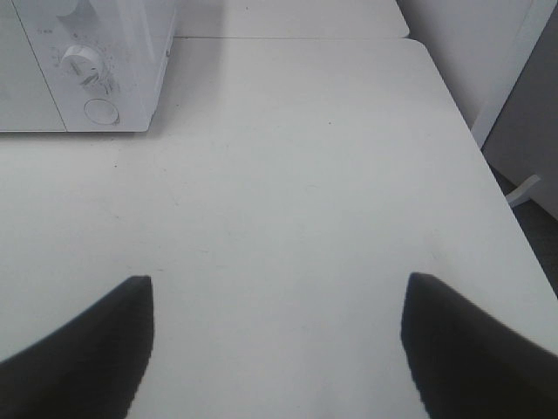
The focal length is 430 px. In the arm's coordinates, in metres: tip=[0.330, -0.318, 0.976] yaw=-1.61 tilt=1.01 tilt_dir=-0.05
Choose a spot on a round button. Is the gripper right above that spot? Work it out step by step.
Round button: pixel (101, 111)
Where the gripper would land: below the image
Offset right in the image ≈ -0.184 m
Offset up in the image ≈ 0.322 m
Image right, in the arm's axes = (cos(yaw), sin(yaw)) = (cos(-1.61), sin(-1.61)) = (-0.039, -0.999)
Image up, in the arm's axes = (-sin(yaw), cos(yaw)) = (0.999, -0.039)
Move = offset right * image right + offset up * image up = -0.184 * (-0.039, -0.999) + 0.322 * (0.999, -0.039) = (0.329, 0.171) m
Goal = tip + move = (0.330, -0.318) + (0.329, 0.171) = (0.659, -0.147) m
Length of the move = sqrt(0.329^2 + 0.171^2) = 0.371 m
Lined up (within 0.02 m)? 0.371 >= 0.02, so no
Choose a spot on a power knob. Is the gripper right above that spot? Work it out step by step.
Power knob: pixel (82, 61)
Where the gripper would land: below the image
Offset right in the image ≈ -0.180 m
Offset up in the image ≈ 0.312 m
Image right, in the arm's axes = (cos(yaw), sin(yaw)) = (cos(-1.61), sin(-1.61)) = (-0.039, -0.999)
Image up, in the arm's axes = (-sin(yaw), cos(yaw)) = (0.999, -0.039)
Move = offset right * image right + offset up * image up = -0.180 * (-0.039, -0.999) + 0.312 * (0.999, -0.039) = (0.319, 0.168) m
Goal = tip + move = (0.330, -0.318) + (0.319, 0.168) = (0.649, -0.150) m
Length of the move = sqrt(0.319^2 + 0.168^2) = 0.361 m
Lined up (within 0.02 m)? 0.361 >= 0.02, so no
